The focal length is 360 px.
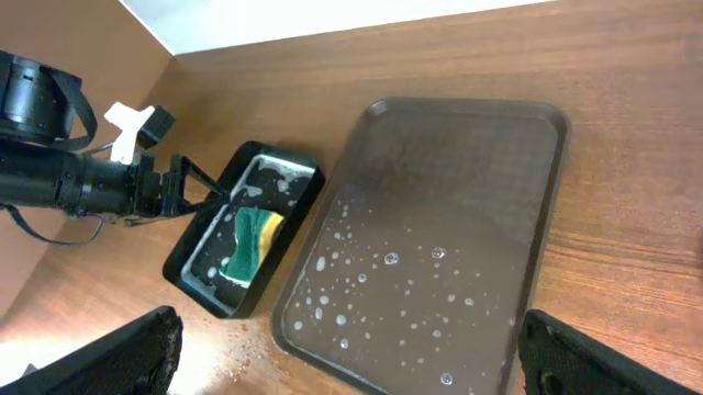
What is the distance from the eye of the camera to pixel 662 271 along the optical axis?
1.123 feet

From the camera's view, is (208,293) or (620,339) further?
(208,293)

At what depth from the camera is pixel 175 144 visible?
0.81 metres

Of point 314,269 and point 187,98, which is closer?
point 314,269

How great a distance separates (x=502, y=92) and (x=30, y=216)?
3.310ft

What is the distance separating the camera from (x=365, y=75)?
657mm

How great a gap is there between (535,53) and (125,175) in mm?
565

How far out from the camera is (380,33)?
0.70 metres

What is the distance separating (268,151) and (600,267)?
0.51 meters

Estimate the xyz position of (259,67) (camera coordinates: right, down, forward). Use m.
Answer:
(-0.204, -0.296, 0.818)

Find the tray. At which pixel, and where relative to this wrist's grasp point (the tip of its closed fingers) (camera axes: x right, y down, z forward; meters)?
(461,187), offset (0.150, -0.047, 0.375)

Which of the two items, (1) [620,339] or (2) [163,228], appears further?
(2) [163,228]

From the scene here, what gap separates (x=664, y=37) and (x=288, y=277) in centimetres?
58.8

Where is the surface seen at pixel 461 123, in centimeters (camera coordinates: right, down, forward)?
(16.6, -10.6, 51.9)

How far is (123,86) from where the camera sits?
0.94 metres

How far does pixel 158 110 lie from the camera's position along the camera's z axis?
15.82 inches

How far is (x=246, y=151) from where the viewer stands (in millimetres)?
649

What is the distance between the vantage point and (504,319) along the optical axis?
377 mm
